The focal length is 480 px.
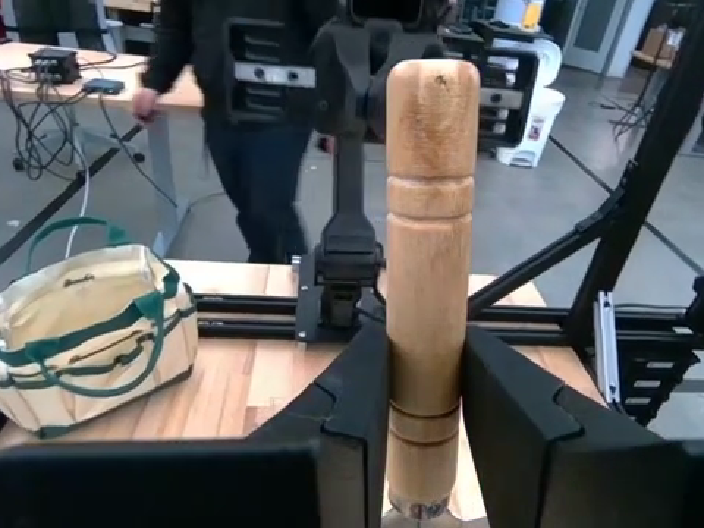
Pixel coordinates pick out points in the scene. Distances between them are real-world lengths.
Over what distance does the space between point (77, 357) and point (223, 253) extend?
1.950m

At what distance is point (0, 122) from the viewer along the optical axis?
3572 millimetres

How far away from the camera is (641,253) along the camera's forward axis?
9.126ft

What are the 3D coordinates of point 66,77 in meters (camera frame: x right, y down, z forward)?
(-1.044, -0.687, 1.804)

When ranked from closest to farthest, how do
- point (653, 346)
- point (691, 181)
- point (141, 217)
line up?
1. point (653, 346)
2. point (141, 217)
3. point (691, 181)

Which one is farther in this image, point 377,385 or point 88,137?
point 88,137

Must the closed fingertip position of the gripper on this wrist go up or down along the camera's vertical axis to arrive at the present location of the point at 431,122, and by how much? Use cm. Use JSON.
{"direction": "up", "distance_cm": 4.4}

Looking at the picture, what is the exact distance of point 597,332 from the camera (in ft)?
2.146

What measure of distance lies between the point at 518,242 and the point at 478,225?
0.886ft

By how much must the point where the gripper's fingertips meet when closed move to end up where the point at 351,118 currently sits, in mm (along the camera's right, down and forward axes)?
(-17, -90, 121)

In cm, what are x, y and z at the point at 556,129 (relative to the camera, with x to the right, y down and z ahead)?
(213.1, -139.7, 480.6)

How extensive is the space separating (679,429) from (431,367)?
2.044 meters

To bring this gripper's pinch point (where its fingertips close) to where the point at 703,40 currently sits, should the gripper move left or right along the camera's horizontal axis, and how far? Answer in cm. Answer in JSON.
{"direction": "right", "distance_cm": 34.8}

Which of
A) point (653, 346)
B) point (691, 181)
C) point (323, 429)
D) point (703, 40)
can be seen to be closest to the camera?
point (323, 429)

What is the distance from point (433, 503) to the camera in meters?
0.103

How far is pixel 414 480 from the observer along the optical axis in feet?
0.331

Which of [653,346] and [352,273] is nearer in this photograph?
[352,273]

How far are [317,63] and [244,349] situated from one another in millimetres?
461

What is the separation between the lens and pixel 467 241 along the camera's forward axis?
0.088 metres

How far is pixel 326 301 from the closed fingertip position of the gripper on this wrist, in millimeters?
555

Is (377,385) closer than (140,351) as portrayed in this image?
Yes

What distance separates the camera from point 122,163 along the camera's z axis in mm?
3080

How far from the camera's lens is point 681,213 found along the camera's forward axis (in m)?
3.340

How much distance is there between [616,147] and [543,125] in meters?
1.490

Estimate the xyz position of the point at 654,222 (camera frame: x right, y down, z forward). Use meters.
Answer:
(2.119, -0.293, 3.172)

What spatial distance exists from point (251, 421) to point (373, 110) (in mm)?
435

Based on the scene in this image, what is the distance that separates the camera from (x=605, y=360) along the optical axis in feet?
2.098
